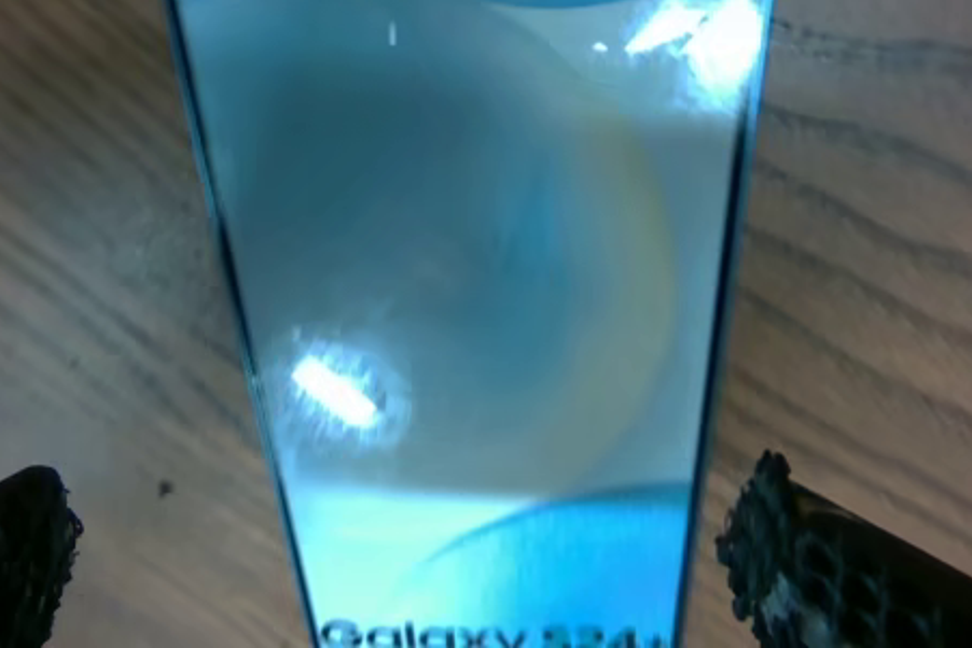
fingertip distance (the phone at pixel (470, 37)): 0.064 metres
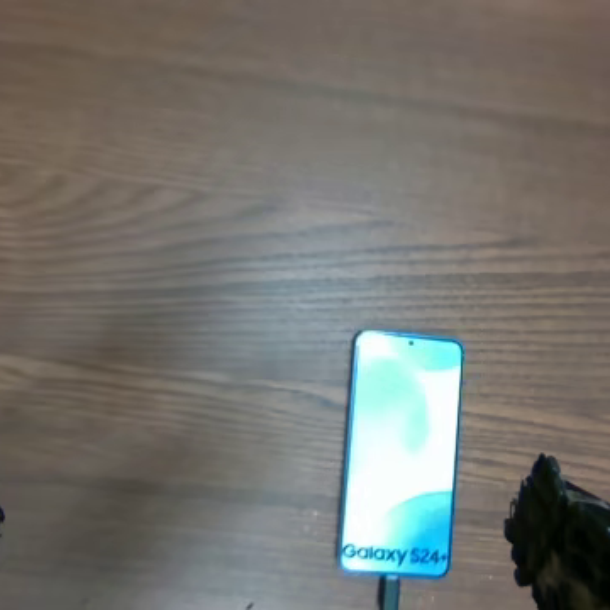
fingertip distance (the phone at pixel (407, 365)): 0.292 metres
